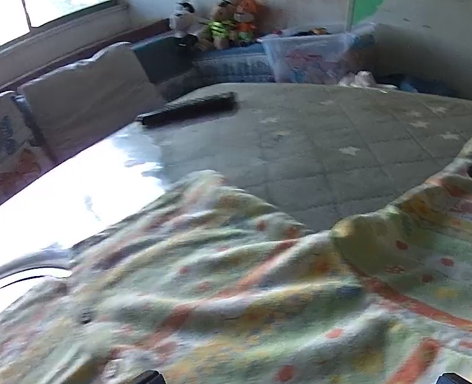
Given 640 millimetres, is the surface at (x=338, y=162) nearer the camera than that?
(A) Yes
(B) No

A

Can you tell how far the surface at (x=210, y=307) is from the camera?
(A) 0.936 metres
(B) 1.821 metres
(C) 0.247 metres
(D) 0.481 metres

C

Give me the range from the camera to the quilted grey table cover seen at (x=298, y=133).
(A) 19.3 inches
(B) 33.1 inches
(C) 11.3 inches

A

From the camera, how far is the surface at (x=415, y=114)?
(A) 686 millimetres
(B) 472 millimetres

B

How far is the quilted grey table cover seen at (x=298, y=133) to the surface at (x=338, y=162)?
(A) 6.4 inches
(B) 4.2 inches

B

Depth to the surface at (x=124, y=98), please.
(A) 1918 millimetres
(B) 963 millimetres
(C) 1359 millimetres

A

